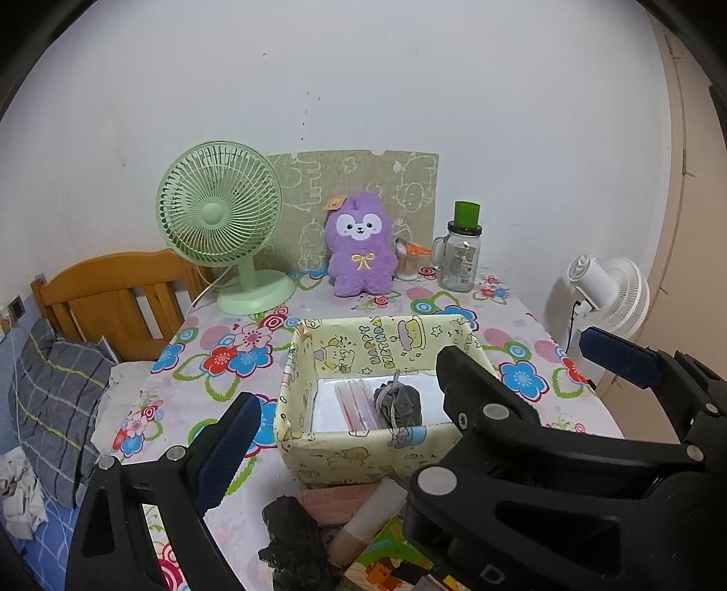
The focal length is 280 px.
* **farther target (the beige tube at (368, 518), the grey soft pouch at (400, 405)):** The grey soft pouch
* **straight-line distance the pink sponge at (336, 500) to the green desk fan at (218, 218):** 397 millimetres
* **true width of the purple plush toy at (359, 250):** 134 millimetres
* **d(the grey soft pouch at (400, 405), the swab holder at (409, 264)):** 396 millimetres
